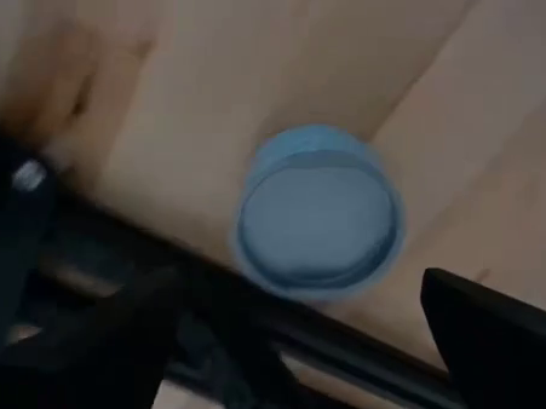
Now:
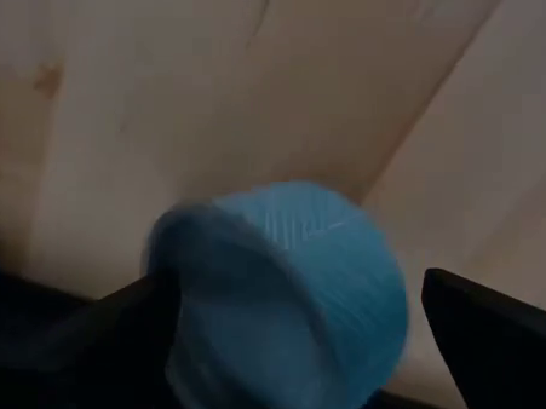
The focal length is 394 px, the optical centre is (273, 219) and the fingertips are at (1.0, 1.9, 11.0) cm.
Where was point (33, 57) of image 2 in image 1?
[135, 27]
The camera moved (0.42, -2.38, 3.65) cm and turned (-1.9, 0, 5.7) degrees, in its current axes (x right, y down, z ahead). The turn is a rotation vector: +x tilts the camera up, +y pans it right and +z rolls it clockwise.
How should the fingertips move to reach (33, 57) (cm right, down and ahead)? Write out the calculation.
Same point in image 1: (135, 27)
Lens distortion: small
Without the rotation = (135, 27) rotated by (1.9, 0, -5.7) degrees = (113, 26)
Disparity in x = 113 - 33 = 80 px
Pixels from centre = 113 - 273 = -160 px
Depth = (focal length · move right - pixels from centre · move ahead) / disparity = (394 · 0.42 - (-160) · 3.65) / 80 = (165.48 - (-584)) / 80 = 749.48 / 80 = 9.4 cm
Right of the camera = (x - centre x) · depth / focal length = (33 - 273) · 9.4 / 394 = -5.7 cm
Down from the camera = (y - centre y) · depth / focal length = (57 - 219) · 9.4 / 394 = -3.9 cm
From the fingertips = (right, down, depth) - fingertips = (-5.7, -3.9, 9.4) - (1.0, 1.9, 11.0) = (-6.7, -5.8, -1.6) cm
Would the fingertips close on that exact spot? no
